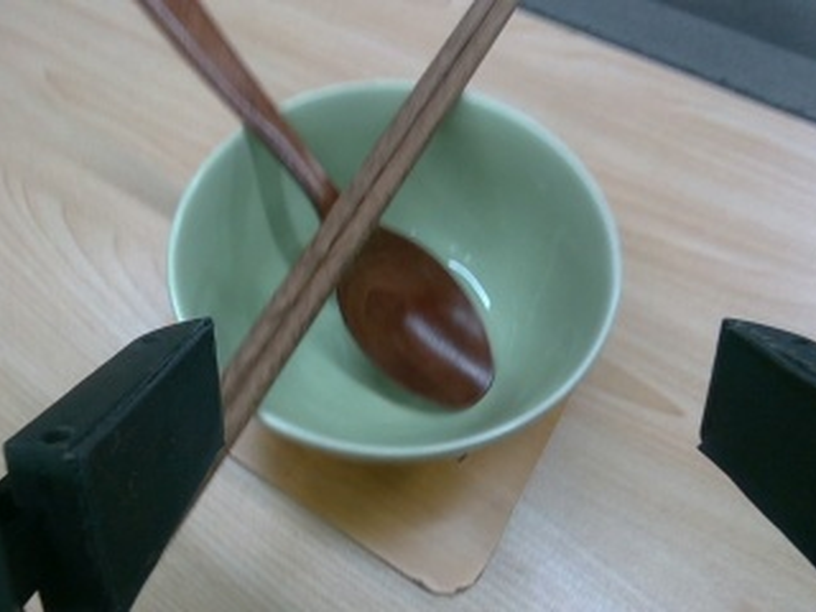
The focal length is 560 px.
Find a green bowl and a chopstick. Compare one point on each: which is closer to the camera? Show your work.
Green bowl: at (501, 207), depth ≈ 19.3 cm
Chopstick: at (291, 312), depth ≈ 13.3 cm
Comparison: 13.3 < 19.3
Closer to the camera: chopstick
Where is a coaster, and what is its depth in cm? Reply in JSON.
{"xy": [422, 511], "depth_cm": 17.8}
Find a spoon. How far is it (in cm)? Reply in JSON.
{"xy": [406, 309], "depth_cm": 17.7}
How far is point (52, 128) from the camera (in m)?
0.25
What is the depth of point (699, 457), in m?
0.19
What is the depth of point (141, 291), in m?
0.21
